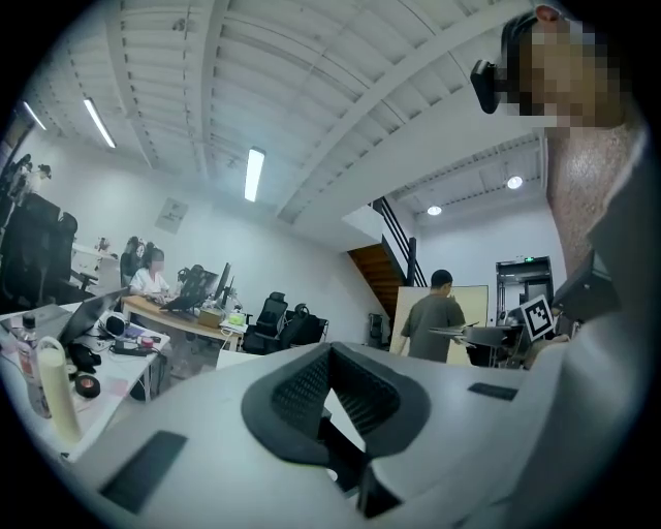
Could you estimate how far the surface at (437, 257) is from the camera? Spell it out.
Six hundred eighty-two centimetres
distance camera the surface at (364, 193)
Spell it out.
Two hundred twenty-nine centimetres
For the surface at (354, 172) and the surface at (351, 121), which is farther from the camera?
The surface at (354, 172)
